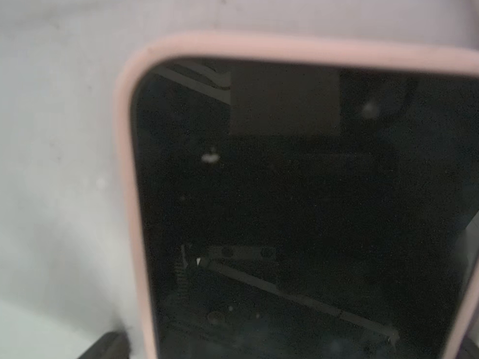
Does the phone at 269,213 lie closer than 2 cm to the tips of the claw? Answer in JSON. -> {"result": false}
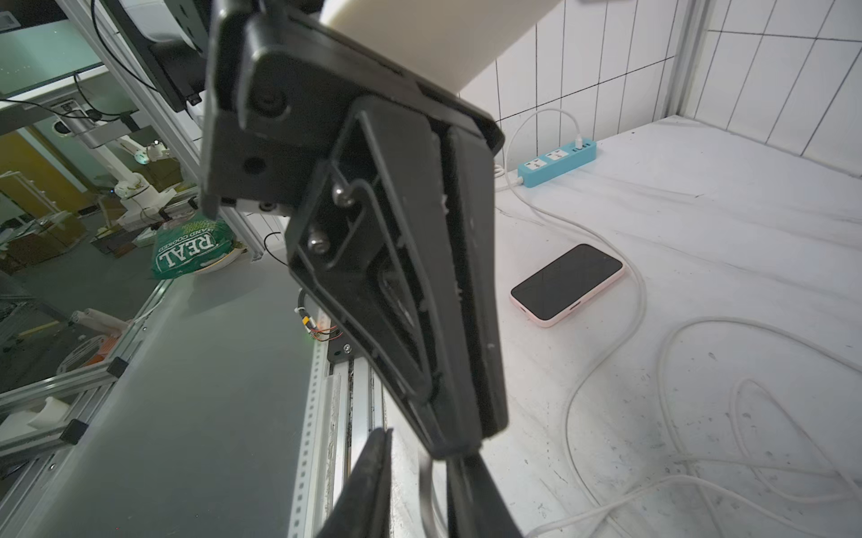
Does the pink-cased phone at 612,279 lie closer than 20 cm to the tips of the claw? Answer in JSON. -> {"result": false}
